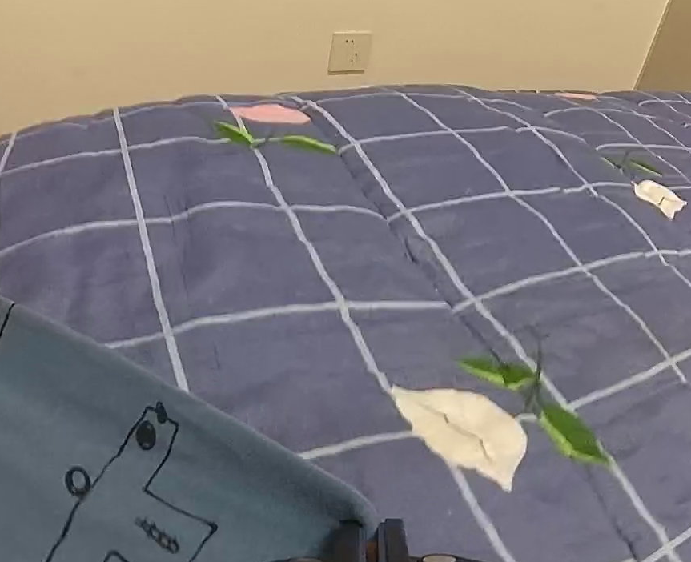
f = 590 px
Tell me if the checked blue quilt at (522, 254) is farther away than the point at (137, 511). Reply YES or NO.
YES
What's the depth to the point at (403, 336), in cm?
23.1 cm
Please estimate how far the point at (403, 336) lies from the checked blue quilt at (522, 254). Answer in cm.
9.3 cm
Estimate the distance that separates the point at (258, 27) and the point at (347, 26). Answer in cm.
18.9 cm
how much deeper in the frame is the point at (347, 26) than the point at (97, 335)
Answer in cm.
94.9 cm
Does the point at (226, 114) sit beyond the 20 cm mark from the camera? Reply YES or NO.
YES
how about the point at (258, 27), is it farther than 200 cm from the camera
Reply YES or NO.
NO
